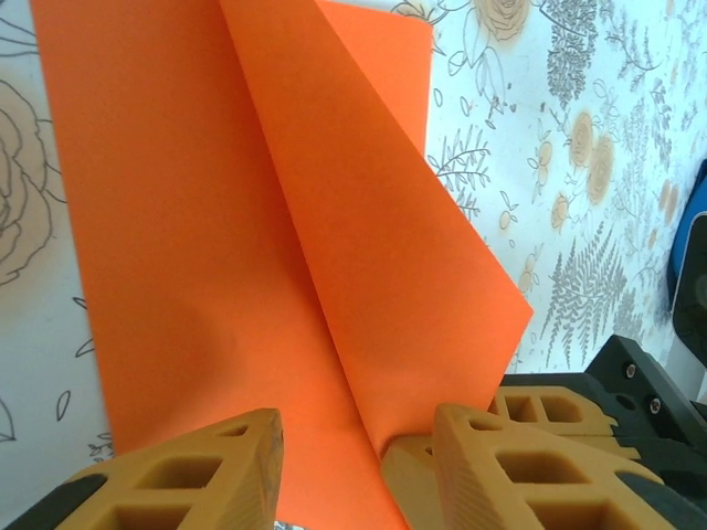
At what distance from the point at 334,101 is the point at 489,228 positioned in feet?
0.367

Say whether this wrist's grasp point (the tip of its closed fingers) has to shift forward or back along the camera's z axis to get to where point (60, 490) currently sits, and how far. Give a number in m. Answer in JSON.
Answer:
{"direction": "back", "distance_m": 0.033}

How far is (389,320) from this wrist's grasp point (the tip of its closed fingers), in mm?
27

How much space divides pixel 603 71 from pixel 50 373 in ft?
0.884

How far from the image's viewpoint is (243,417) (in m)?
0.085

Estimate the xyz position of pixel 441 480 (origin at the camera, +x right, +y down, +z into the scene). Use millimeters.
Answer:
(19, 44, 88)

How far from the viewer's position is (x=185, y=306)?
94 mm

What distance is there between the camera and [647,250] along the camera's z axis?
0.376 meters

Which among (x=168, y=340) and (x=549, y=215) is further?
(x=549, y=215)

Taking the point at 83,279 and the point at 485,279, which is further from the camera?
the point at 485,279

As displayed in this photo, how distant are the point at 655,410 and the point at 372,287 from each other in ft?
0.332

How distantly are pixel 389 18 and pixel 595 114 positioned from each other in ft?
0.555

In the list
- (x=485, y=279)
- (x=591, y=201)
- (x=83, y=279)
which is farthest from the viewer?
(x=591, y=201)

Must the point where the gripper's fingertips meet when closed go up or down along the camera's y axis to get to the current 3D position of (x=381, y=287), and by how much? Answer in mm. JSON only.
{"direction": "up", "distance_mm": 30}

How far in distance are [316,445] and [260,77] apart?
0.331 ft

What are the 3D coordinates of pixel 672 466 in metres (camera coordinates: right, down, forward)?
(0.082, 0.051, 0.110)

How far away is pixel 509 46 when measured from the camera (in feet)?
0.527

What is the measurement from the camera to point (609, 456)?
0.067m

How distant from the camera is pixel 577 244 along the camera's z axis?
0.252 metres

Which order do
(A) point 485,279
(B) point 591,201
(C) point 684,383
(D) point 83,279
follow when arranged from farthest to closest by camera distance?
(C) point 684,383
(B) point 591,201
(A) point 485,279
(D) point 83,279

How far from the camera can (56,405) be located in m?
0.081

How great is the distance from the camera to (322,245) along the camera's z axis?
10.0 cm

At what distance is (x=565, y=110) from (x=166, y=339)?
7.90 inches

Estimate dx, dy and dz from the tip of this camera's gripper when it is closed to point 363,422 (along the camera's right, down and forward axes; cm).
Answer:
(0.2, 1.0, 3.2)

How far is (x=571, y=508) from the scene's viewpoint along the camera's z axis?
5.8 cm

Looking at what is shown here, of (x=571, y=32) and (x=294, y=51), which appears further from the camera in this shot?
(x=571, y=32)

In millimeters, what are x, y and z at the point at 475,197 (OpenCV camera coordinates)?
(48, -26, 166)
